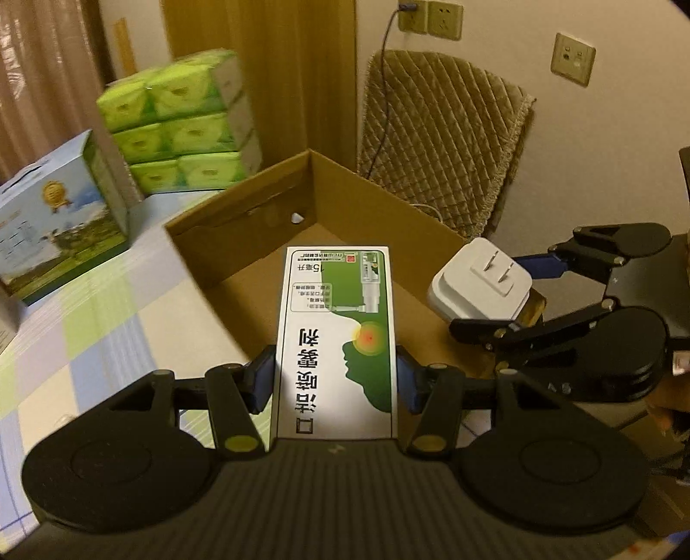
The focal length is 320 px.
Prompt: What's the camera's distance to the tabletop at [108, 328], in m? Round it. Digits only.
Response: 0.39

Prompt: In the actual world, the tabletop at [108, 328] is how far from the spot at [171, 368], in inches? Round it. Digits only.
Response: 6

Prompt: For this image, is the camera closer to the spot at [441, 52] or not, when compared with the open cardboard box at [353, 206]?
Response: no

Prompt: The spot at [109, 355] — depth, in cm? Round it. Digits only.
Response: 36

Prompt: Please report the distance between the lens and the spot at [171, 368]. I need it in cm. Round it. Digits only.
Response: 36

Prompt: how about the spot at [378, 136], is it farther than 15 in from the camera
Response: yes

